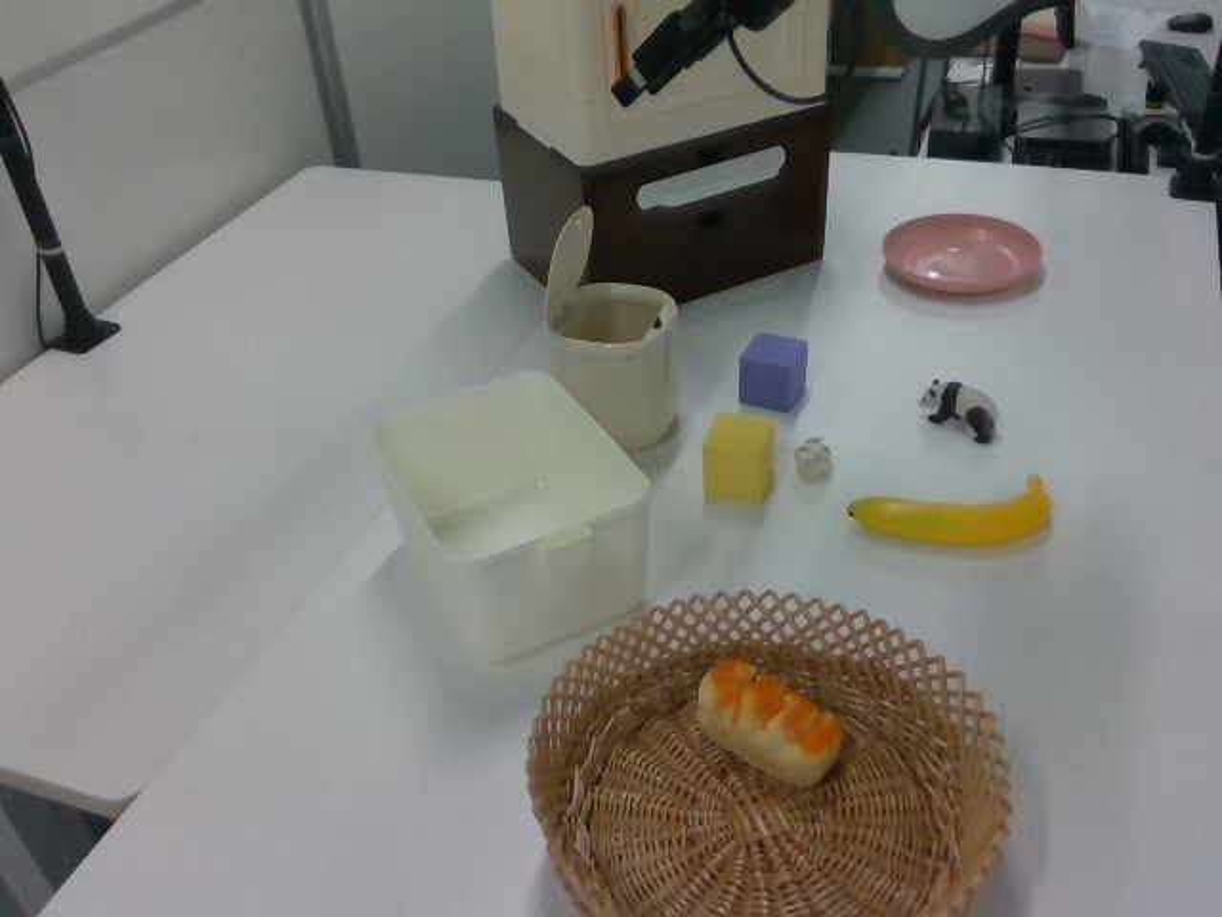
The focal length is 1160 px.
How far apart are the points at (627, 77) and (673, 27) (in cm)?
7.7
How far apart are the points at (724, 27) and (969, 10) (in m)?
0.250
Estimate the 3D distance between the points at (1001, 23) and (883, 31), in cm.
8.2
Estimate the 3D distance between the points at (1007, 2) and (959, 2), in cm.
3.3
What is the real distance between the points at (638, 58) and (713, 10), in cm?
7.1
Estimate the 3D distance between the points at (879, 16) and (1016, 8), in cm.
9.2
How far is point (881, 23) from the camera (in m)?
0.830
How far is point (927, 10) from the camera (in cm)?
79.5
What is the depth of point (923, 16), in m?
0.799
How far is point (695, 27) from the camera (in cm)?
94.2
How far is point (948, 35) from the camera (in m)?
0.805
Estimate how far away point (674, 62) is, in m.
0.975
